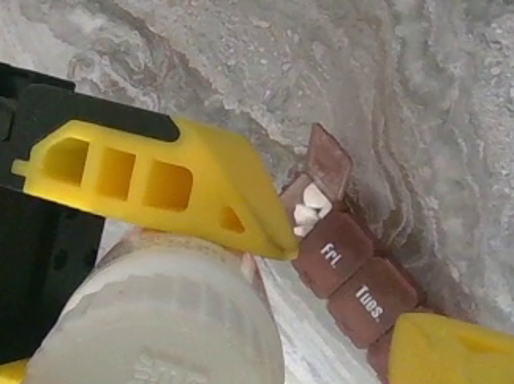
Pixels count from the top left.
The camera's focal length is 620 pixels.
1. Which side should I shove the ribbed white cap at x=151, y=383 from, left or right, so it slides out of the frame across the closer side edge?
right
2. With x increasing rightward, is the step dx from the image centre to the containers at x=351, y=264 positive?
yes
